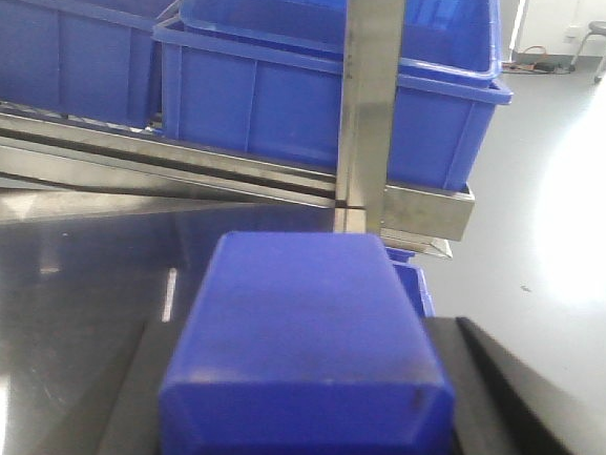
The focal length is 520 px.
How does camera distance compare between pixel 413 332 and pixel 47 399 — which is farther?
pixel 47 399

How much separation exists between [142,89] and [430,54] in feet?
1.64

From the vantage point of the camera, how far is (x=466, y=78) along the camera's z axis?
65.4 centimetres

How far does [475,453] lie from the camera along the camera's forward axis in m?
0.08

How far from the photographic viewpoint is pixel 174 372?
0.240 feet

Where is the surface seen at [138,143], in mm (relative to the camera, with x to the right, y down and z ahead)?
(-228, -117, 717)

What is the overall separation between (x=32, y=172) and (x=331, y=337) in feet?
2.40

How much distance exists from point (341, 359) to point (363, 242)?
1.72 inches

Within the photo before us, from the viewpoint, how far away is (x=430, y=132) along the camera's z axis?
2.277ft

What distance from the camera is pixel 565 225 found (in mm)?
2196

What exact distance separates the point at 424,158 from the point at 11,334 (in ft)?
1.73

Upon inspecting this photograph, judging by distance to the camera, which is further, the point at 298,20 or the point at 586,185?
the point at 586,185

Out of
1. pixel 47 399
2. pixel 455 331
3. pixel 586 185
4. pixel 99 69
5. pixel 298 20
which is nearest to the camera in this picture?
pixel 455 331

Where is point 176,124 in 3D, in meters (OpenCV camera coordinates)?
(-0.178, -0.145, 0.728)

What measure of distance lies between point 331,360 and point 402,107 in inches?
25.33

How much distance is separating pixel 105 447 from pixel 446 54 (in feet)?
3.12

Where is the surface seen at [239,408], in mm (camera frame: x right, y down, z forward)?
(-9, 24, 71)

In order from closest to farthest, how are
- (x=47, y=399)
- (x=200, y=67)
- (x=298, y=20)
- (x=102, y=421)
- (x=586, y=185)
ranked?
(x=102, y=421) < (x=47, y=399) < (x=200, y=67) < (x=298, y=20) < (x=586, y=185)

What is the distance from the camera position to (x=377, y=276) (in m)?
0.10

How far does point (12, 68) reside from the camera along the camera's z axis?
2.449 ft

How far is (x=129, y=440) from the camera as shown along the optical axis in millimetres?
77

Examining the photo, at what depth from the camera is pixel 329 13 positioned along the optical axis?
3.042ft

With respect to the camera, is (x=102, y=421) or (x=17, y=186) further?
(x=17, y=186)
